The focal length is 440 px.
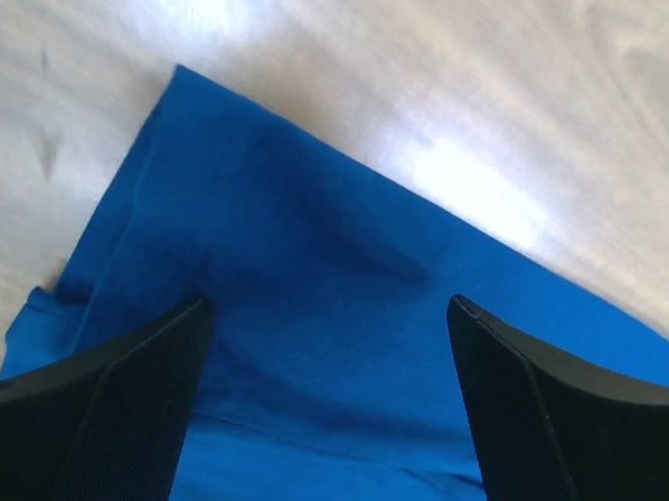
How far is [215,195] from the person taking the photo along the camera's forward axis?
138 millimetres

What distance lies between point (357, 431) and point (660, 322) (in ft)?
0.489

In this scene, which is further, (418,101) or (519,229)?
(519,229)

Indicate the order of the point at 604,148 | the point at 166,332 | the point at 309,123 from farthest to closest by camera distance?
the point at 604,148 → the point at 309,123 → the point at 166,332

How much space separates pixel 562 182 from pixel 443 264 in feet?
0.181

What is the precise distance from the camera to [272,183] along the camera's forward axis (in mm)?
140

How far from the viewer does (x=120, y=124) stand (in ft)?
0.427

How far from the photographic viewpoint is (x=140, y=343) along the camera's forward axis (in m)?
0.102

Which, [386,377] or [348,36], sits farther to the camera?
[386,377]

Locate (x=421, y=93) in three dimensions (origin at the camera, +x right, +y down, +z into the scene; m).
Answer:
(0.028, -0.052, 0.143)

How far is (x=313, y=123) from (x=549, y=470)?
0.111 meters

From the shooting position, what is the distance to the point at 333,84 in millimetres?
137

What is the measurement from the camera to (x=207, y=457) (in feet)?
0.558

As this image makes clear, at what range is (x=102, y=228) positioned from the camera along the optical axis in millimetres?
138

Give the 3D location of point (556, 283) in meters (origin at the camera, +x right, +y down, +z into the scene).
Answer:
(0.092, 0.014, 0.177)

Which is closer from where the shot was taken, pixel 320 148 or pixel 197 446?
pixel 320 148

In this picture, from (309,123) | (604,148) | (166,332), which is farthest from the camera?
(604,148)

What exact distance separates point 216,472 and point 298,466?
0.033 m

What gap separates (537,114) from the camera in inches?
5.99

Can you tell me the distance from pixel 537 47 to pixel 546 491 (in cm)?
13.3

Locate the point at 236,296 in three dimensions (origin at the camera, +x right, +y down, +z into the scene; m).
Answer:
(-0.034, 0.016, 0.153)

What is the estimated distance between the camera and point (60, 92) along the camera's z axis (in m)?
0.125

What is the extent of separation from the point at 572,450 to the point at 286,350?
111mm
